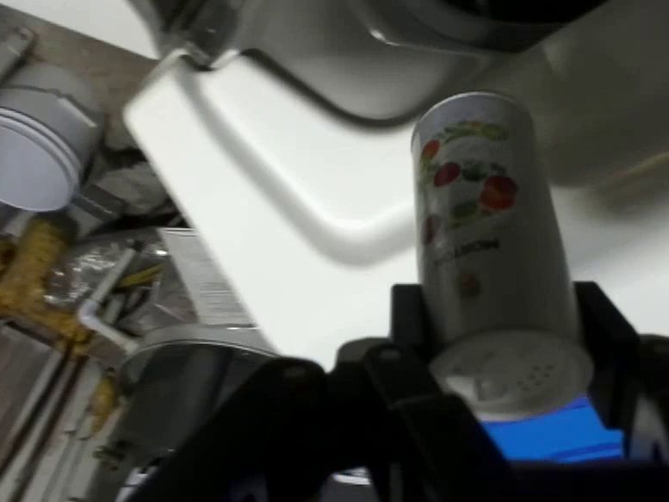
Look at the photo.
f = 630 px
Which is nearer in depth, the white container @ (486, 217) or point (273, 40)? the white container @ (486, 217)
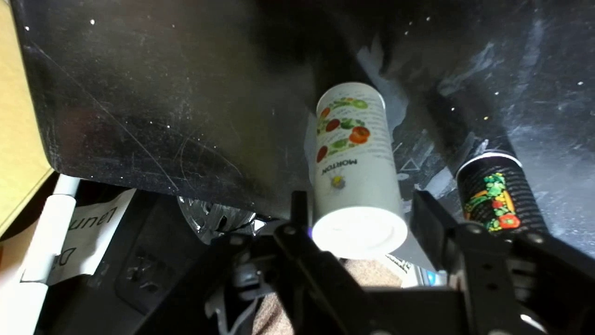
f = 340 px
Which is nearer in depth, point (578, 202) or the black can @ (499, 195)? the black can @ (499, 195)
